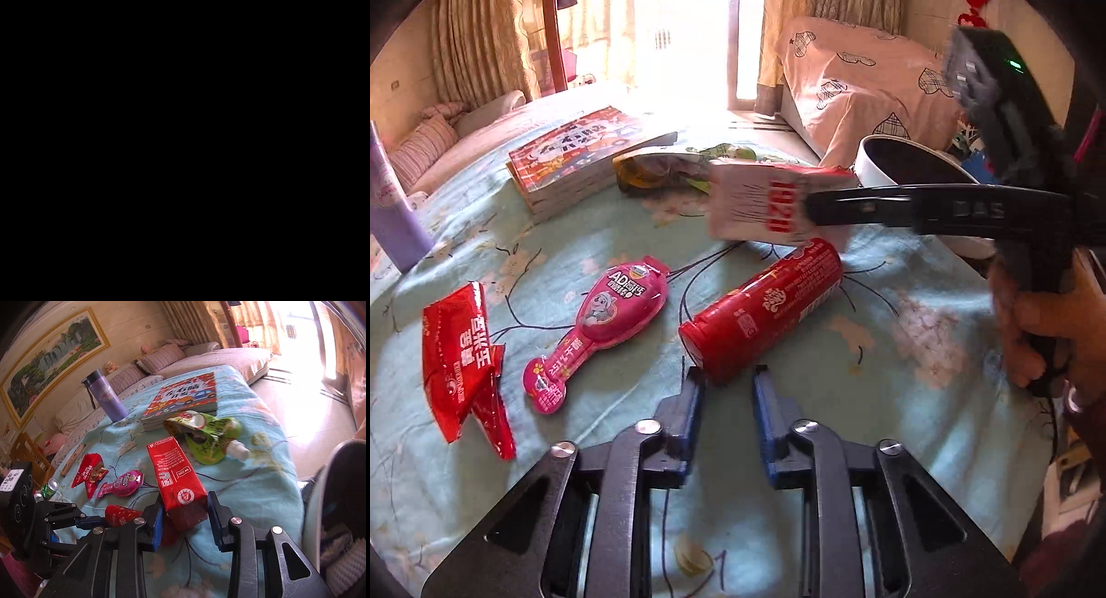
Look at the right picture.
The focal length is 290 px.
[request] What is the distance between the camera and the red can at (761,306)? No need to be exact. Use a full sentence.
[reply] The distance between the lens and the red can at (761,306) is 0.12 m.
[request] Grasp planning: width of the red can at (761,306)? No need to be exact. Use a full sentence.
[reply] Side to side, the width of the red can at (761,306) is about 0.03 m.
